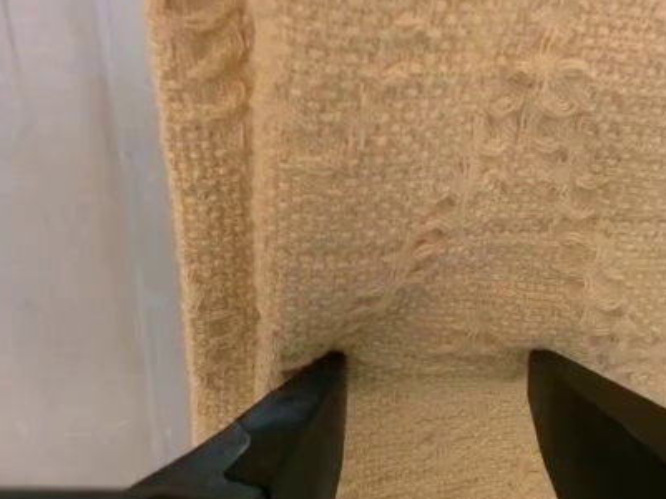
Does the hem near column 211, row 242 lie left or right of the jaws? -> left
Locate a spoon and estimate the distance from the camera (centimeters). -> not in frame
